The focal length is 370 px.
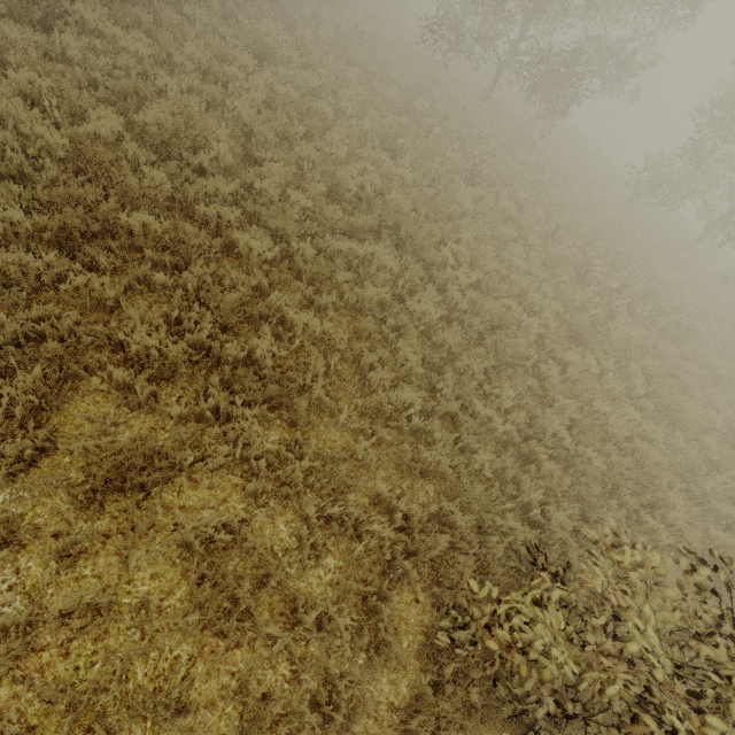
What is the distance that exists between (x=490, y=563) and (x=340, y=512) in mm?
2010

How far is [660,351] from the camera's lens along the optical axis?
10328 mm

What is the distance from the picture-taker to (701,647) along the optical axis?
2365 mm

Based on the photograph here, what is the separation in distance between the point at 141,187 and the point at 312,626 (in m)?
5.94

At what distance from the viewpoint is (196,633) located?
3.17 m

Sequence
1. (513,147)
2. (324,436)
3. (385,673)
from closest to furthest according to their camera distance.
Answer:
(385,673) < (324,436) < (513,147)

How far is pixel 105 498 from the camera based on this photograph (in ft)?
11.3

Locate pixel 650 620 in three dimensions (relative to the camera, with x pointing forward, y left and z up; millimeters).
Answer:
(2711, -2088, -1868)

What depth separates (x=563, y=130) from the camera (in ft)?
95.8

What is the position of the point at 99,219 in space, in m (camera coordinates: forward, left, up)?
(5.05, 3.69, 2.03)

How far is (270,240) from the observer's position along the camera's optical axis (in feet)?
19.3

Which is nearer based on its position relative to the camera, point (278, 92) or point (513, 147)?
point (278, 92)

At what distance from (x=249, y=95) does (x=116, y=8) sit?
10.7 ft

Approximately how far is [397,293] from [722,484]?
305 inches

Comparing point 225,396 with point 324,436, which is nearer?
point 225,396

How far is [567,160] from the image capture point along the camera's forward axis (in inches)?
885

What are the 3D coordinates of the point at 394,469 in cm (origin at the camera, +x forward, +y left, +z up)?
(493, -36, -136)

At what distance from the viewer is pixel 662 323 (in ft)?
38.0

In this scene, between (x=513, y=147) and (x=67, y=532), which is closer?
(x=67, y=532)

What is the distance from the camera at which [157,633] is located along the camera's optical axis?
3062mm

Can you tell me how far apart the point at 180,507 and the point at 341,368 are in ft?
8.53

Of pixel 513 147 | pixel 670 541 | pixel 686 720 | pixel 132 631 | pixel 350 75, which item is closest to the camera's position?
pixel 686 720

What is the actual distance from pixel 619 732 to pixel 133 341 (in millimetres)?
5377
